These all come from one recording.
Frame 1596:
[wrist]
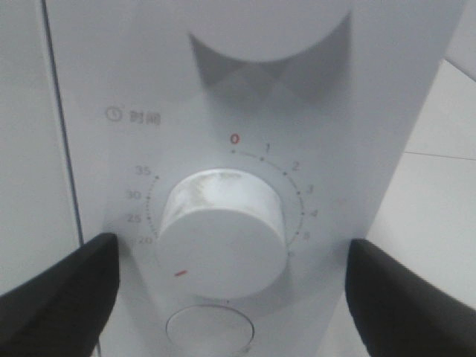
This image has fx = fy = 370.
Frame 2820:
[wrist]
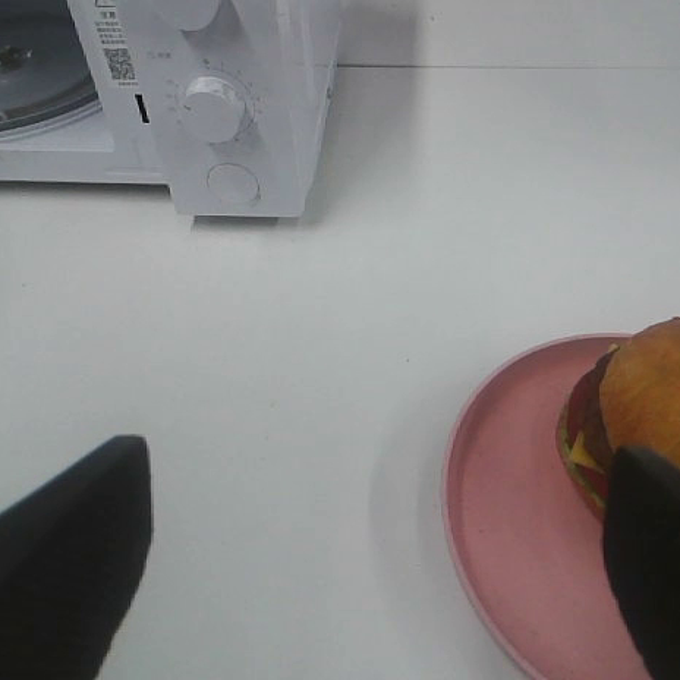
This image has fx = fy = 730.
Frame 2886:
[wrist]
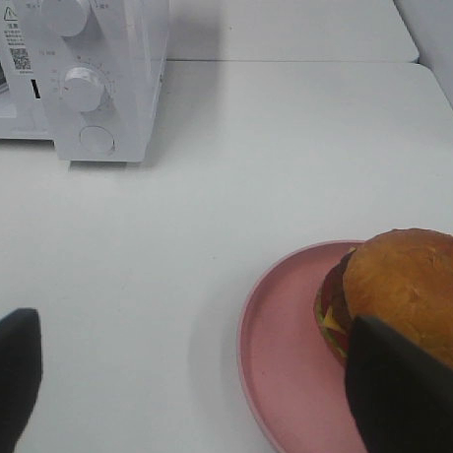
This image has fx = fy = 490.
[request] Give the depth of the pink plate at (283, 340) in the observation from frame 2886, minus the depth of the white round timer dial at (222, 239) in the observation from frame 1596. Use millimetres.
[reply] 275
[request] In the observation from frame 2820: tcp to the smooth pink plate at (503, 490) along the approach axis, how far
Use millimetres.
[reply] 209
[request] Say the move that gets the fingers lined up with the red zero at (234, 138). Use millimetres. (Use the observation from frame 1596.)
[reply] left: 1 / up: 43
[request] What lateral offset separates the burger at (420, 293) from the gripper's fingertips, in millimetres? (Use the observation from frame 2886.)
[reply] right: 135
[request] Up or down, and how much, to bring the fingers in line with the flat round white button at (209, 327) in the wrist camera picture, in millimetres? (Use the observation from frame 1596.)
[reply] down: 39
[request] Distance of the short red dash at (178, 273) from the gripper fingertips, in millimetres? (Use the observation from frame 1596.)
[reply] 23
